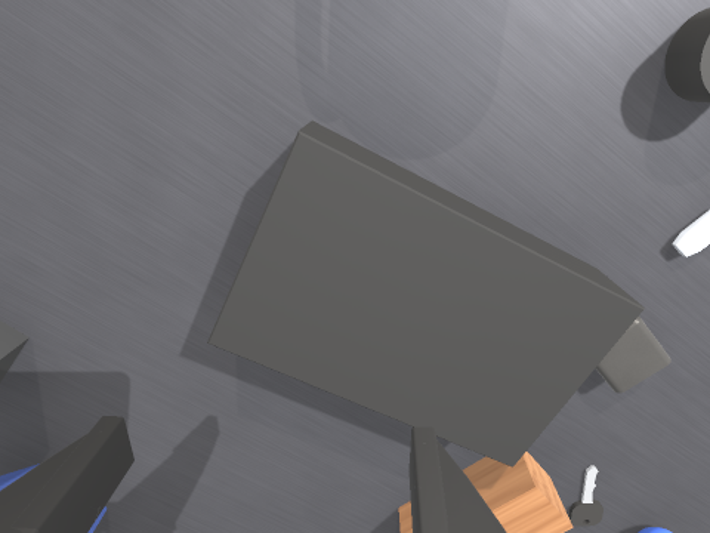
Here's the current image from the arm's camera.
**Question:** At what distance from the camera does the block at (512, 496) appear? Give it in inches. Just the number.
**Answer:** 9.2

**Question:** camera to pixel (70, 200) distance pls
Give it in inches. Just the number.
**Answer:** 8.3

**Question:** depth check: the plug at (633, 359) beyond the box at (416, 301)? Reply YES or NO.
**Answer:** YES

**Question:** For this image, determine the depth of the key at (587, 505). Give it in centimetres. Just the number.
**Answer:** 27.3

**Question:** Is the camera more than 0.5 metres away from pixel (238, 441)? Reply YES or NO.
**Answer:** NO

